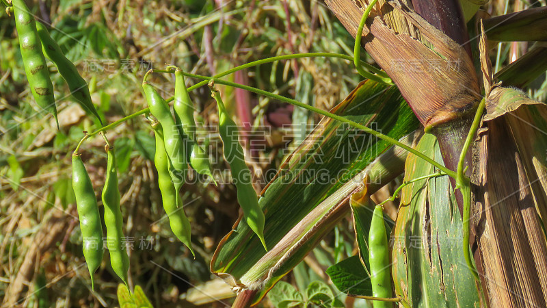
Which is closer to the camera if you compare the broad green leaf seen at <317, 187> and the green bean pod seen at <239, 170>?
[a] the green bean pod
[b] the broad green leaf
[a] the green bean pod
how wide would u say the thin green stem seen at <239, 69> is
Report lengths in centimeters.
0.3 centimeters.
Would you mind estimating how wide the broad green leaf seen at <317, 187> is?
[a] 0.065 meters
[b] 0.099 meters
[a] 0.065 meters
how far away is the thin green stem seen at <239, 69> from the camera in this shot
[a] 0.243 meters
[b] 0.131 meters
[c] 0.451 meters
[c] 0.451 meters
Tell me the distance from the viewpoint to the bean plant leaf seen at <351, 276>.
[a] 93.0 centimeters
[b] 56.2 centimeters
[b] 56.2 centimeters
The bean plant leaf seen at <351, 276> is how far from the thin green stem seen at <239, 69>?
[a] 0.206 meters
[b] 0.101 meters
[a] 0.206 meters
